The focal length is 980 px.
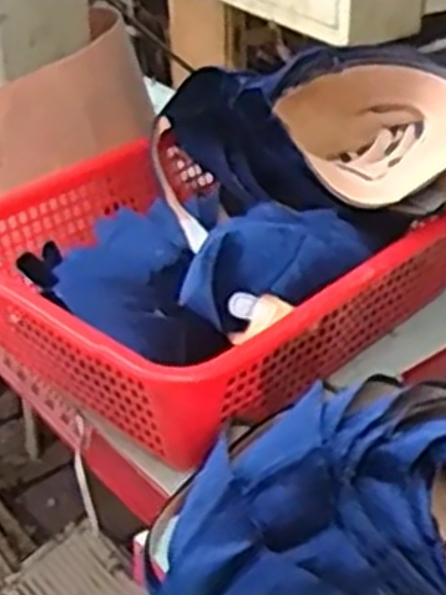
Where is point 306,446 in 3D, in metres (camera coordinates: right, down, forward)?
(0.050, 0.089, 0.598)

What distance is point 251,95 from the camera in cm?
87.9

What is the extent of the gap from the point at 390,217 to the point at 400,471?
27.8cm

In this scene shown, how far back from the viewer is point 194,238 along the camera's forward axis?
0.839 m

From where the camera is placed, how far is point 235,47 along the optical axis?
1844 millimetres

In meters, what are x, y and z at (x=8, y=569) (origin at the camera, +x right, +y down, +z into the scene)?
(-0.335, 0.421, 1.563)

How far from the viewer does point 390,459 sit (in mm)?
589

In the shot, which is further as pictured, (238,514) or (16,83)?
(16,83)

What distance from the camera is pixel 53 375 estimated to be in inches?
31.19

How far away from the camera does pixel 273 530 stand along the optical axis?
1.859ft

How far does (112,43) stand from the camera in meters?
0.911

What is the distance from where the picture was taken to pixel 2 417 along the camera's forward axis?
1837mm

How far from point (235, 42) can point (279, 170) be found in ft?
3.483

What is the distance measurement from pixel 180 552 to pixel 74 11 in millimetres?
527

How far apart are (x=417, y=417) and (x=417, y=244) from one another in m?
0.185

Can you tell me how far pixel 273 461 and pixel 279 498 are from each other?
0.024 m

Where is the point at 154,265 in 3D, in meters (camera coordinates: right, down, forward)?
(-0.056, -0.027, 0.801)

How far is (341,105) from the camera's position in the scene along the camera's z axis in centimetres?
86.9

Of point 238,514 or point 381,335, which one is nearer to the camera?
point 238,514

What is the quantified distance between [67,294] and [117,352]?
110 mm
